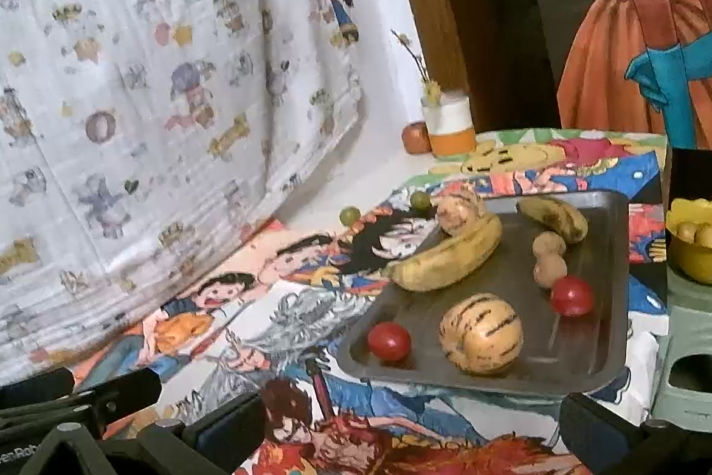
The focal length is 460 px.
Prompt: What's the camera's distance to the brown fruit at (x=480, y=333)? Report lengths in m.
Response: 0.273 m

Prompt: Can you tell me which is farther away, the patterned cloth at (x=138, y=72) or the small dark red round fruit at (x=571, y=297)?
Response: the patterned cloth

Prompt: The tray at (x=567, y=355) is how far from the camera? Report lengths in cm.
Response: 29.4 cm

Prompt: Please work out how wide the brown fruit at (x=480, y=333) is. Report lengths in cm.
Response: 5.3 cm

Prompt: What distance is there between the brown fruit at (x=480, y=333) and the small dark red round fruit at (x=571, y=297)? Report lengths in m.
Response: 0.087 m

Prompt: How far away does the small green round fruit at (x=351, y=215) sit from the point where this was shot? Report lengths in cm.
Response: 60.2 cm

